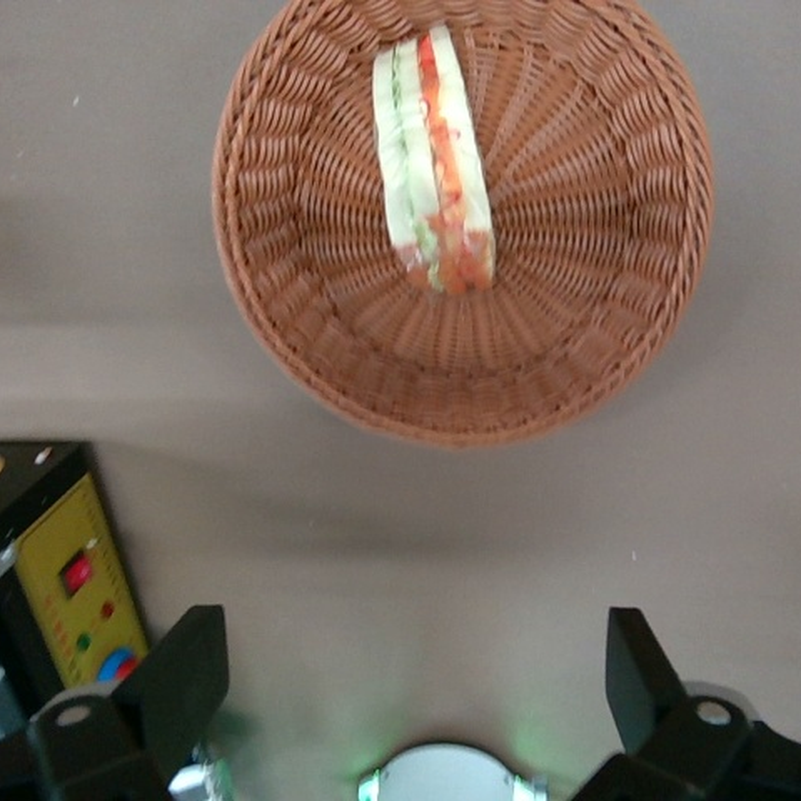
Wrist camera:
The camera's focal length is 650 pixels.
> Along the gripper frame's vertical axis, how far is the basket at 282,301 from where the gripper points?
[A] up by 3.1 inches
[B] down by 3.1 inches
[A] up by 3.1 inches
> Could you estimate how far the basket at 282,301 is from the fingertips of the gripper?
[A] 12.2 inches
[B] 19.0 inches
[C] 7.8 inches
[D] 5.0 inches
[A] 12.2 inches
